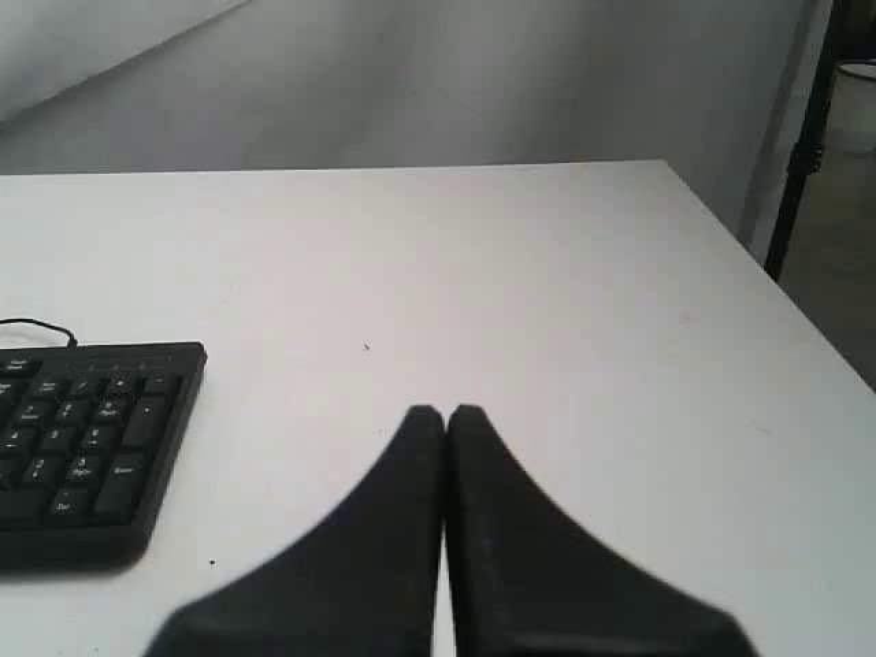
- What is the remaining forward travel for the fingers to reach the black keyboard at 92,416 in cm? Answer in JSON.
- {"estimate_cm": 20.3}
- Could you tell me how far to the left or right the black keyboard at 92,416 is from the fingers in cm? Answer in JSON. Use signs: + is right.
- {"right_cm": -17.4}
